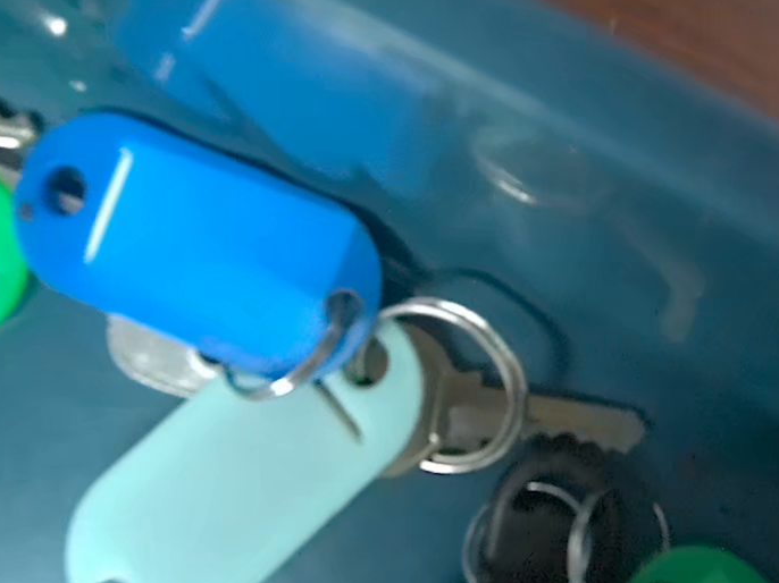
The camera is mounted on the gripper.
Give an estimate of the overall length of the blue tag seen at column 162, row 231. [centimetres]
4.6
